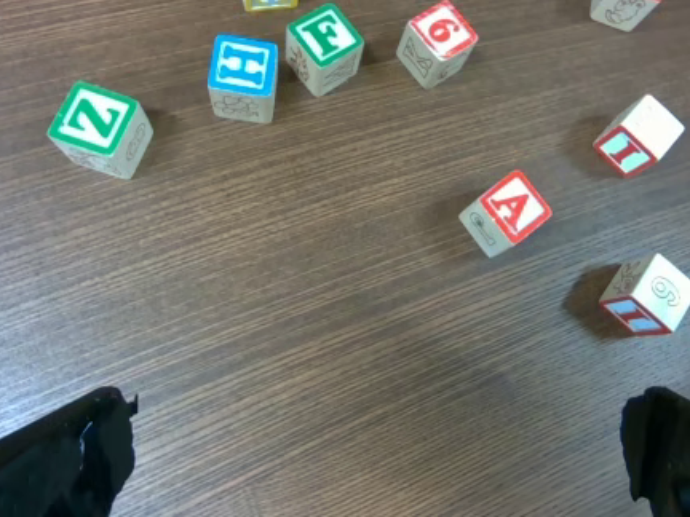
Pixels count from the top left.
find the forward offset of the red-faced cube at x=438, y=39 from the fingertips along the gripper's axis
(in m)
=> 0.22 m.
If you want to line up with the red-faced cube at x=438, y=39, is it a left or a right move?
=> Right.
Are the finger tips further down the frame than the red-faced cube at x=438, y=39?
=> Yes.
